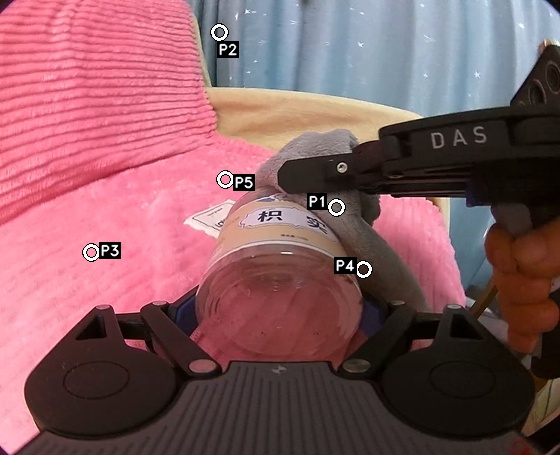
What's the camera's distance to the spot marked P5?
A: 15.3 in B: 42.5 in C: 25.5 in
A: 15.3 in

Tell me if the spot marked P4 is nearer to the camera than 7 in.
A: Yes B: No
A: Yes

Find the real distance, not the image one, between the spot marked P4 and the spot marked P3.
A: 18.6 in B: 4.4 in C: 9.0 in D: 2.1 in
C: 9.0 in

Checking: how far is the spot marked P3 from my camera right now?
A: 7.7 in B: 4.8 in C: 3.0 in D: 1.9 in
A: 7.7 in

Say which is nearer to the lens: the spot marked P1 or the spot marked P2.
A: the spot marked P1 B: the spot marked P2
A: the spot marked P1

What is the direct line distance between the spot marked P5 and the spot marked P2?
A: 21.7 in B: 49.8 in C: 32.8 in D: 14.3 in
A: 21.7 in

